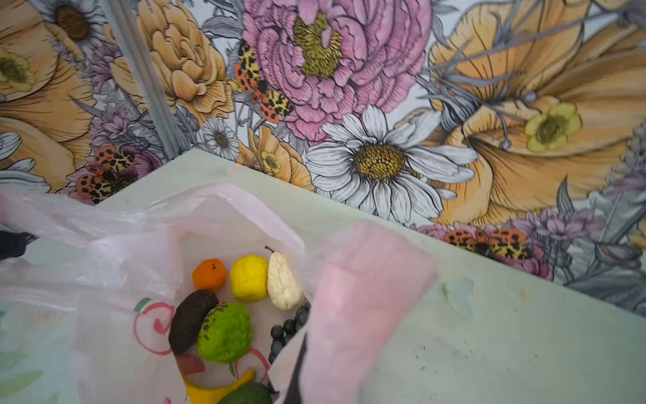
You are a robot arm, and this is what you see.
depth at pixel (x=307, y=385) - 6.6 cm
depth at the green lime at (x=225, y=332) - 30.4 cm
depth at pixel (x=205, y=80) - 53.4 cm
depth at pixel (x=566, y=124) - 32.2 cm
